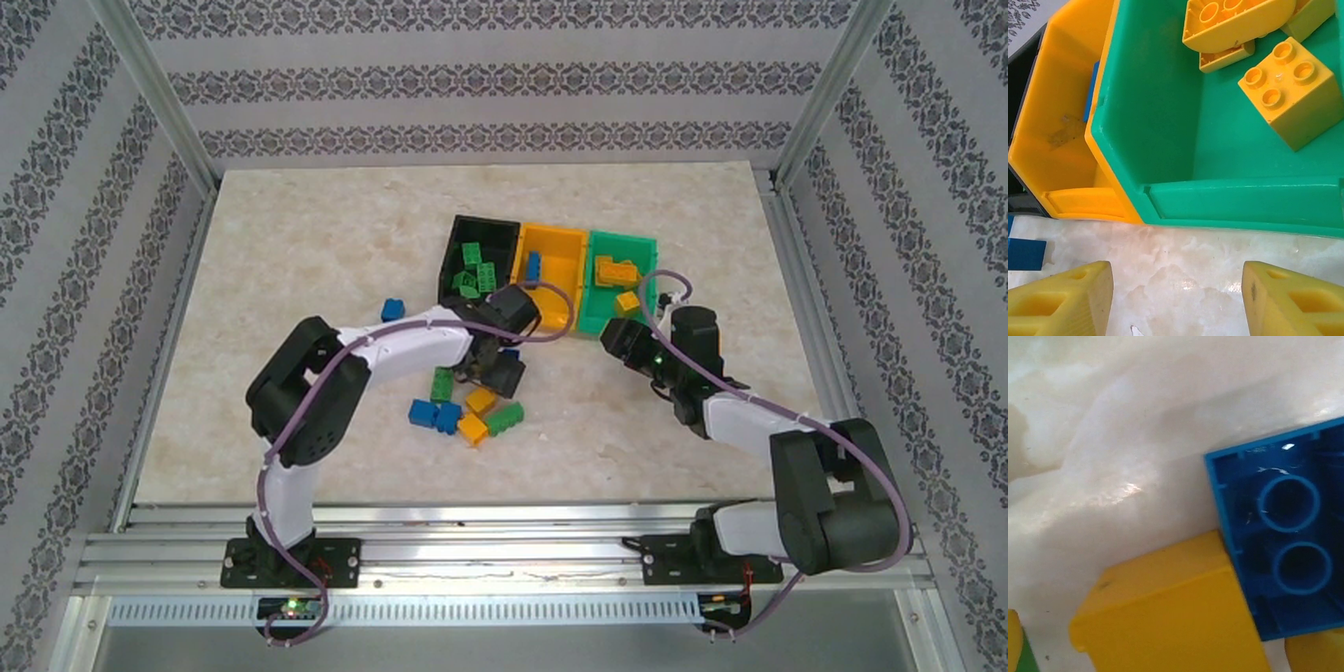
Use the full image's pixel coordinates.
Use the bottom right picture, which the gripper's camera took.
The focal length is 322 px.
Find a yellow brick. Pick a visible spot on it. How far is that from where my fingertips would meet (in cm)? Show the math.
Where the fingertips would meet: pixel (1153, 628), depth ≈ 9.4 cm
Yellow brick: pixel (1172, 631), depth ≈ 6.8 cm
Ahead = object depth - fingertip depth = 6.8 - 9.4 = -2.6 cm
Right of the fingertips ≈ 0.4 cm
Down from the fingertips ≈ -0.9 cm
Straight-line distance = √(ahead² + right² + down²) = √((-2.6)² + 0.4² + (-0.9)²) = 2.8 cm
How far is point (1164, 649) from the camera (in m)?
0.07
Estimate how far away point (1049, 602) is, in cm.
10.8
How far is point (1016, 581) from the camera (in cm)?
10.8
